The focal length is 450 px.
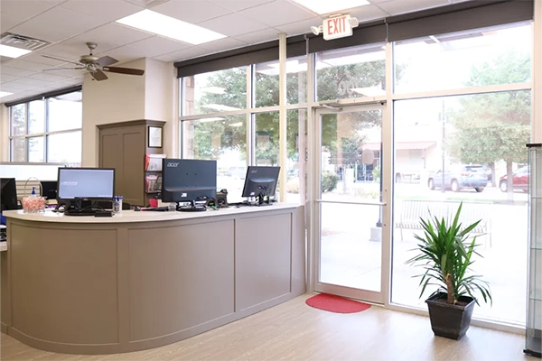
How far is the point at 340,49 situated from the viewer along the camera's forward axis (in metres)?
5.27

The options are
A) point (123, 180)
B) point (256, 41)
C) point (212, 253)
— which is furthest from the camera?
point (123, 180)

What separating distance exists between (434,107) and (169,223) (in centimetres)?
295

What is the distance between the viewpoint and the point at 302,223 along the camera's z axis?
5406 millimetres

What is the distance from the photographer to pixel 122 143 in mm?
7043

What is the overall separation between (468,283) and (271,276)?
1982 mm

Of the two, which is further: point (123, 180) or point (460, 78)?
point (123, 180)

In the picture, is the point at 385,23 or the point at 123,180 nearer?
the point at 385,23

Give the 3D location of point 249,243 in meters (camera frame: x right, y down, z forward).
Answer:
(-0.22, 0.65, 4.63)

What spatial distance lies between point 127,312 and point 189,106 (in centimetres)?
391

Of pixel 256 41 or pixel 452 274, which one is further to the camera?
pixel 256 41

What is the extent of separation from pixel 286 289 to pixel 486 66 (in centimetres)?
314

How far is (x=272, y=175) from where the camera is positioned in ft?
17.1

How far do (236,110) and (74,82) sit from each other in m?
3.87

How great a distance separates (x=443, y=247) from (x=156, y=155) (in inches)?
172

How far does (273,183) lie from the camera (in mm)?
5234

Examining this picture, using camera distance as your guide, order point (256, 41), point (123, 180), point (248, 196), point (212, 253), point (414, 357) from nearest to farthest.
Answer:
point (414, 357) < point (212, 253) < point (248, 196) < point (256, 41) < point (123, 180)

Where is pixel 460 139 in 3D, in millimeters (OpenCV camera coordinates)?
(1927, -418, 4539)

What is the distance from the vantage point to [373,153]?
5059mm

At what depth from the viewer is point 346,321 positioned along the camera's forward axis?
4.42 m

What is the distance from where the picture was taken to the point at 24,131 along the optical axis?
1024 centimetres

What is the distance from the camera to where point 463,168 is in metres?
4.53

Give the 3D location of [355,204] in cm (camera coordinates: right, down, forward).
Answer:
(98, 28, 519)
